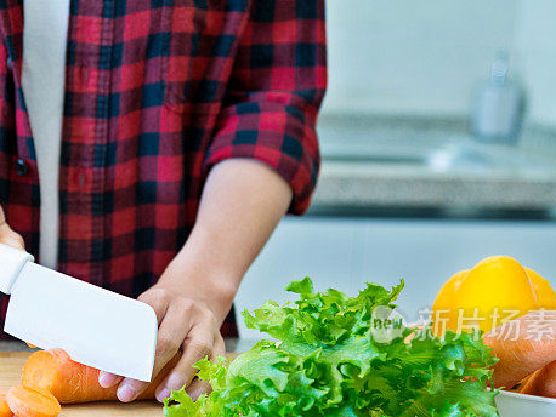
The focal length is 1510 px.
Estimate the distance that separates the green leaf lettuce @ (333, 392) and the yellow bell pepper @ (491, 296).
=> 0.158 meters
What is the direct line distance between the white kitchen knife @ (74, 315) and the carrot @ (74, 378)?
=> 0.043 meters
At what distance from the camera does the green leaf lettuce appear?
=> 0.891 meters
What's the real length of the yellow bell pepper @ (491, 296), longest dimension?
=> 0.078 meters
